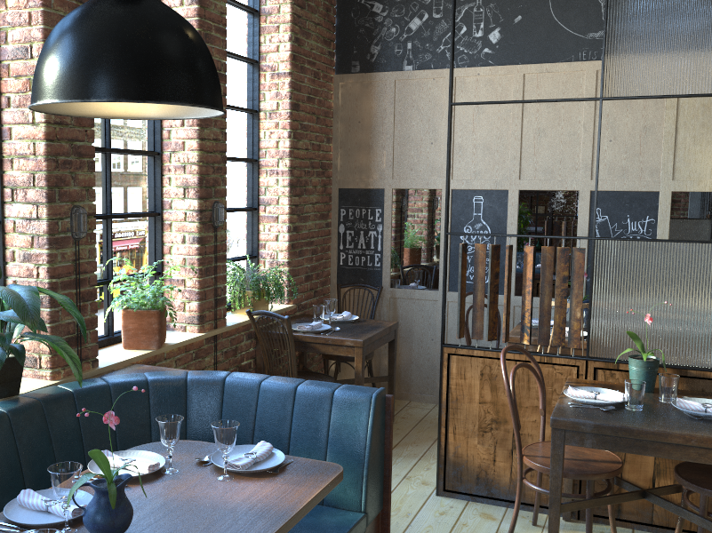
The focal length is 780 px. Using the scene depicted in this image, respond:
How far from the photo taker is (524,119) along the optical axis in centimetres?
568

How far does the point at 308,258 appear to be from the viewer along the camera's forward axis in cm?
582

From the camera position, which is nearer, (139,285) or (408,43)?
(139,285)

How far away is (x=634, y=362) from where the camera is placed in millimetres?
3728

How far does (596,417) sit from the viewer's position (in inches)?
130

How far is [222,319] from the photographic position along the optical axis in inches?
183

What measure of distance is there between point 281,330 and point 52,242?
209 cm

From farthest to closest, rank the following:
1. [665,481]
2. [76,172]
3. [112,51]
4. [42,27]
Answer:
[665,481] > [76,172] > [42,27] > [112,51]

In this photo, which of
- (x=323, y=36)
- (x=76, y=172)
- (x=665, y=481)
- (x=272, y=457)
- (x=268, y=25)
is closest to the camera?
(x=272, y=457)

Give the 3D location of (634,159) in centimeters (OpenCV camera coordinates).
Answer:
(187, -72, 546)

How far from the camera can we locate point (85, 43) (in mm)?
1869

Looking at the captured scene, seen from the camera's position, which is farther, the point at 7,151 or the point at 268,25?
the point at 268,25

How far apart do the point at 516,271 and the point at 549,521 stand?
268 centimetres

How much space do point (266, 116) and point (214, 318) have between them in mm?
1659

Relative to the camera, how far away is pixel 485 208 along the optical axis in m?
5.82

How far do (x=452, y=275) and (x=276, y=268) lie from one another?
1.34 m

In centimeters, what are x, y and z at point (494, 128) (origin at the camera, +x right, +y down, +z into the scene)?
(99, -100, 575)

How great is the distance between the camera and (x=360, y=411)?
126 inches

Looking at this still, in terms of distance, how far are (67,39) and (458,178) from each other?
424 centimetres

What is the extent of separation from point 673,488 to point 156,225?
9.69 feet

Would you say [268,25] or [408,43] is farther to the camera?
[408,43]

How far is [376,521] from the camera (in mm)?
3324

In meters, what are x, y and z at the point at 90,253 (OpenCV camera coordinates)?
(-1.20, -0.06, 3.46)
